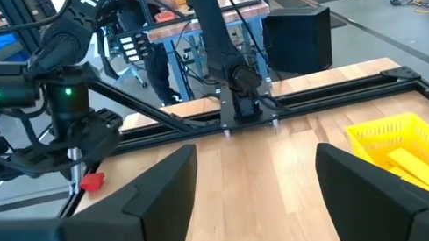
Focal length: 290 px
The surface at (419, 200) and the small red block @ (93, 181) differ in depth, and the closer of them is the surface at (419, 200).
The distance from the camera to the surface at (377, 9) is 3.67 meters.
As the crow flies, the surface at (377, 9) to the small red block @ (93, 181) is 4.31 meters.
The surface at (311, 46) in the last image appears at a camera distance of 2.32 meters.
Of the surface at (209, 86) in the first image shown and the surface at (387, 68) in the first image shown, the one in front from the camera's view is the surface at (387, 68) in the first image shown.
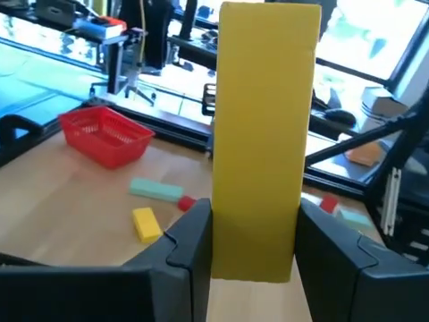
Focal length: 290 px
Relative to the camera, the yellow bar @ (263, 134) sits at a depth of 0.09 meters.
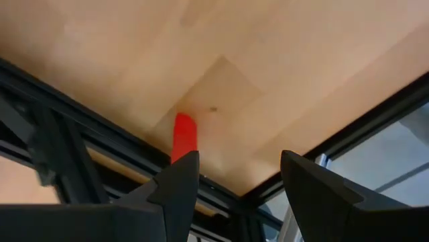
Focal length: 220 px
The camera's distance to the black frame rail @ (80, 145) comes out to 0.16 meters.
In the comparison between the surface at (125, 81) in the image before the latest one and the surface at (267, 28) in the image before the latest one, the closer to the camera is the surface at (267, 28) in the image before the latest one.
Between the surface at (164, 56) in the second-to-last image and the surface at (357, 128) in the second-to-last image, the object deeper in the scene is the surface at (164, 56) in the second-to-last image.
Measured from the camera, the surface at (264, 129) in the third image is 0.22 meters away.
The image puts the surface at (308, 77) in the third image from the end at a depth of 0.74 meters.
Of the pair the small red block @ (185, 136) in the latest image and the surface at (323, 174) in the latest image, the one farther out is the small red block @ (185, 136) in the latest image.
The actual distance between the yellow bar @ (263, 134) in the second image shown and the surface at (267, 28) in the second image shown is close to 0.03 meters.
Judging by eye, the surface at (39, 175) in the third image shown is 0.15 meters from the camera.
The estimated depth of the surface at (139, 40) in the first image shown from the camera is 1.90 meters.
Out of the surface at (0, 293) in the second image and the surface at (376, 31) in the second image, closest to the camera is the surface at (0, 293) in the second image.
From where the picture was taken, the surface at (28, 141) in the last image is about 0.15 meters away.
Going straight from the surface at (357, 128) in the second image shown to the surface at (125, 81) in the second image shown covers 2.31 meters.
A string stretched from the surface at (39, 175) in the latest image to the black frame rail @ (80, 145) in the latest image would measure 0.03 meters.
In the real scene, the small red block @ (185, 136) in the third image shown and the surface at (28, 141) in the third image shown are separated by 0.11 meters, point to point.
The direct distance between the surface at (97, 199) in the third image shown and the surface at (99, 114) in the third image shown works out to 0.07 meters.
